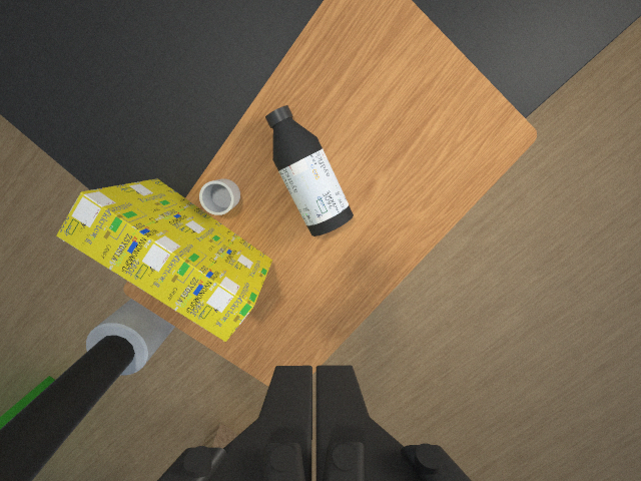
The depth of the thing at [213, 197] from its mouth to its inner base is 3 cm.
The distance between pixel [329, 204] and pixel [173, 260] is 17 cm.
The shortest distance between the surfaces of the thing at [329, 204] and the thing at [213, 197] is 6 cm.
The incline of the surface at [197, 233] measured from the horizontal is 90°.
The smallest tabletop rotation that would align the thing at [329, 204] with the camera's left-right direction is 64°.
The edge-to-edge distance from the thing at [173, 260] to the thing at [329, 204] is 7 cm.
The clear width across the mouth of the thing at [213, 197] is 4 cm.
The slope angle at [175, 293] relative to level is 0°.
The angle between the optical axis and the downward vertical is 16°.
